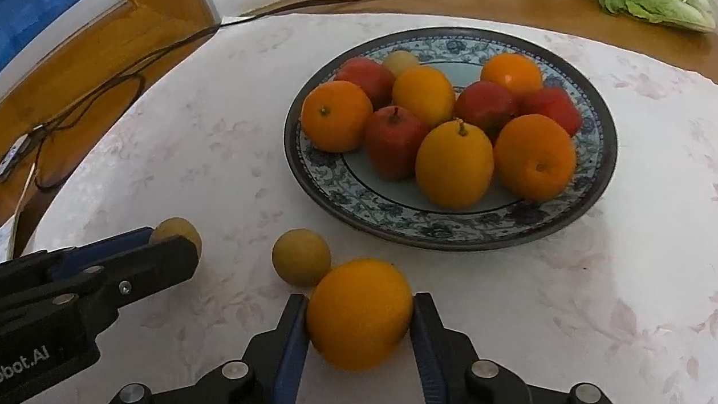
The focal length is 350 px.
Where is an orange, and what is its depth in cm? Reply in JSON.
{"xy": [360, 310], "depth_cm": 10.4}
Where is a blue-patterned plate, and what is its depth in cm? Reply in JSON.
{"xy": [344, 184], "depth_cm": 16.3}
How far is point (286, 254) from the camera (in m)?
0.136
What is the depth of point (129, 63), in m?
0.380
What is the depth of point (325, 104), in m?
0.159
